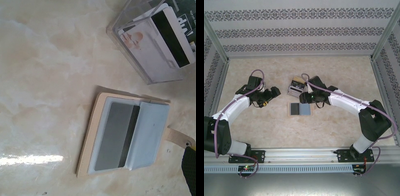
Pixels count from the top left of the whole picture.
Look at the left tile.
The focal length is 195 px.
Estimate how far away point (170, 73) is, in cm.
24.5
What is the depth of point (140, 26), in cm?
20.2
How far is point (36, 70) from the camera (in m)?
0.175
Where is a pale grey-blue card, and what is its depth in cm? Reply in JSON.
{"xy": [149, 132], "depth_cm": 27.5}
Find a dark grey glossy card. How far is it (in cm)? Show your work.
Pixel: (114, 136)
Opposite edges: (108, 168), (126, 104)
Apparent span = sqrt((126 - 108)^2 + (168 - 104)^2) = 66 px
Actual span ≈ 8.5 cm
Distance from the camera = focal length * actual span / apparent span = 195 * 8.5 / 66 = 25.1 cm
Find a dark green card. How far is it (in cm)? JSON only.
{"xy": [195, 11], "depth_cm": 20.8}
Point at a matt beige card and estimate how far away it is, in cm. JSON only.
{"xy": [88, 136], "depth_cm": 21.8}
